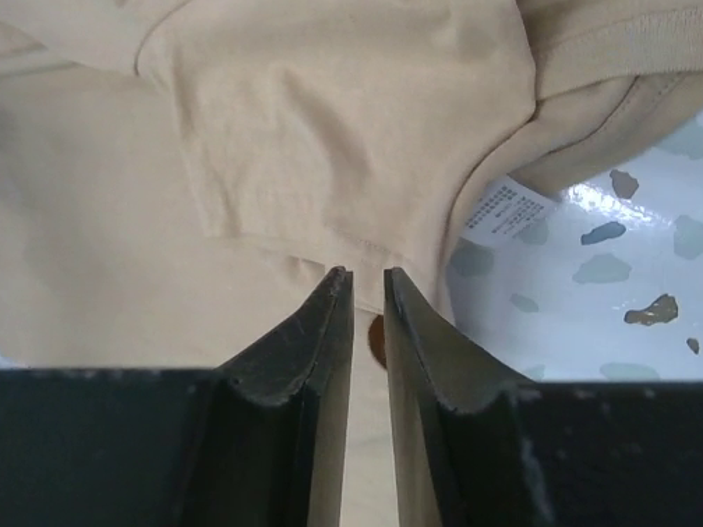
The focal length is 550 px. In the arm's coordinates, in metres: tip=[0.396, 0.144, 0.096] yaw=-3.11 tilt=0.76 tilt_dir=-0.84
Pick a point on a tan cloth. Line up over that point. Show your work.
Tan cloth: pixel (409, 34)
Going straight down, the gripper lands at: (456, 212)
Error right in the image ≈ -0.023 m
Error up in the image ≈ 0.062 m
Image right, in the arm's axes = (cos(yaw), sin(yaw)) = (cos(-3.11), sin(-3.11)) = (-1.000, -0.032)
Image up, in the arm's axes = (-sin(yaw), cos(yaw)) = (0.032, -1.000)
Move = error right × image right + error up × image up = -0.023 × (-1.000, -0.032) + 0.062 × (0.032, -1.000) = (0.025, -0.061) m
New position = tip + move = (0.396, 0.144) + (0.025, -0.061) = (0.421, 0.083) m
Distance to move = √(0.025² + (-0.061)²) = 0.066 m
Lined up to begin with (within 0.02 m)? 0.066 ≥ 0.02, so no
